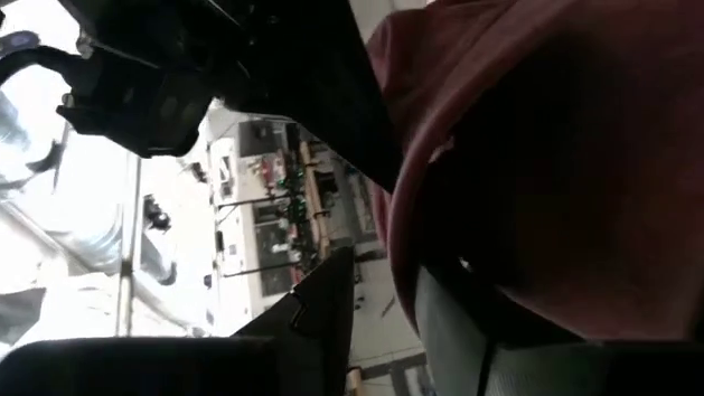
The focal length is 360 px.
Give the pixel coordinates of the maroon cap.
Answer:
[556, 166]

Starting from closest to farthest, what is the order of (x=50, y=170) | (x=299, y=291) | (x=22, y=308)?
(x=299, y=291), (x=22, y=308), (x=50, y=170)

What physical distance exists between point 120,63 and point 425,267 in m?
0.151

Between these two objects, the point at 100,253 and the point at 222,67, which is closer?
the point at 222,67

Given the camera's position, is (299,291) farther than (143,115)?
No

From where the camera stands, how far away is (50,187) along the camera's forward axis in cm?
246.3

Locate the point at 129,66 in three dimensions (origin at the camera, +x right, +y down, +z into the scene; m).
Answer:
(-0.094, -0.056, 0.154)

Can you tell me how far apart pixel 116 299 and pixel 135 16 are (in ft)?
9.511

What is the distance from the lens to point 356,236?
338.1 centimetres

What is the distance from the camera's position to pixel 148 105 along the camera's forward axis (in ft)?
0.534

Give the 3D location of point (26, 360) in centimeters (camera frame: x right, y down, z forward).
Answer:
(-3.1, 1.6, 3.5)

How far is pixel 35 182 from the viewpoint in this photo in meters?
2.363

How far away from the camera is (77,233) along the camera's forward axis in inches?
103.37

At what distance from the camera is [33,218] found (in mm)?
2371

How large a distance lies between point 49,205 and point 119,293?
741mm

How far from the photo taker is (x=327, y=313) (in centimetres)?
6.5

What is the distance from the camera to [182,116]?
0.573 ft

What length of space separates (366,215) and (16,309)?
2.491 m
